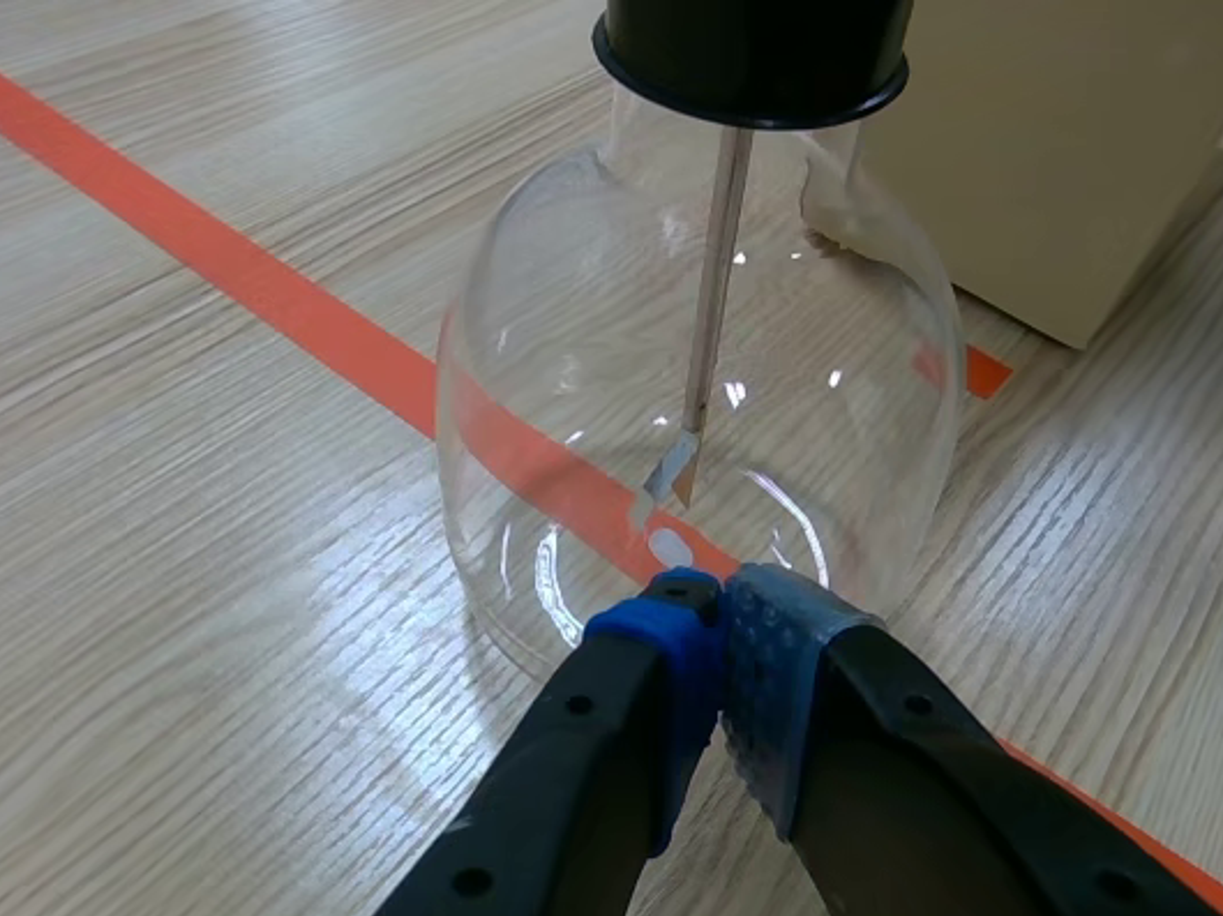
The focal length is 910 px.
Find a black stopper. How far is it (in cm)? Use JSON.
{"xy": [739, 63], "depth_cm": 10.3}
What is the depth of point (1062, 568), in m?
0.220
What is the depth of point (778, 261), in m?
0.123
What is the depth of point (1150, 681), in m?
0.202
